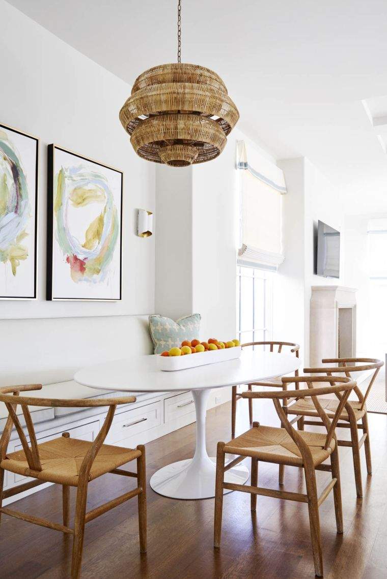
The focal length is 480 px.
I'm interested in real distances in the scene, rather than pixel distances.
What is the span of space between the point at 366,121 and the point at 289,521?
4204 millimetres

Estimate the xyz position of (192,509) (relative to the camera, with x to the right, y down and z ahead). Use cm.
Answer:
(0, 111, 242)

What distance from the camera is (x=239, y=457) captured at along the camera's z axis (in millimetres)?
2373

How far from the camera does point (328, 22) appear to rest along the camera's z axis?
322 centimetres

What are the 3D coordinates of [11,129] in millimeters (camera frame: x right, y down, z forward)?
(-1122, -985, 2965)

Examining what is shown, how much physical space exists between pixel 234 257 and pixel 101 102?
212 cm

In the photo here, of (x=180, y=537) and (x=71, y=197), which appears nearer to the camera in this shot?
(x=180, y=537)

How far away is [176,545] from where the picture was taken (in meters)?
2.06

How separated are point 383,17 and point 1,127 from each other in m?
2.56

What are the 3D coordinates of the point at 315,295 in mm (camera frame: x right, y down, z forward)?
(1691, 78, 6672)

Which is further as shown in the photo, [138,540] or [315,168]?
[315,168]

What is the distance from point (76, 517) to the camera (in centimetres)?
166

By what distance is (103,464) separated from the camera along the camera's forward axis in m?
1.85

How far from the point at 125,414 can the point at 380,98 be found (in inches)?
155

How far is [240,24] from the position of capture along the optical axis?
3246 mm

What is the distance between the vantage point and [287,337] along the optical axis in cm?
641

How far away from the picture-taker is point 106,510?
5.75 ft

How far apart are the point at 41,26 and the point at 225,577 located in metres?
3.42

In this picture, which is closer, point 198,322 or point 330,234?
point 198,322

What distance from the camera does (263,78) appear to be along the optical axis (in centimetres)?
404

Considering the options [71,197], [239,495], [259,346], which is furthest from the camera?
[259,346]

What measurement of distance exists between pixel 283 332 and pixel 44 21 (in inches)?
180

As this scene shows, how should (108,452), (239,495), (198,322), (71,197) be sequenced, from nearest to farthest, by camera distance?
(108,452)
(239,495)
(71,197)
(198,322)
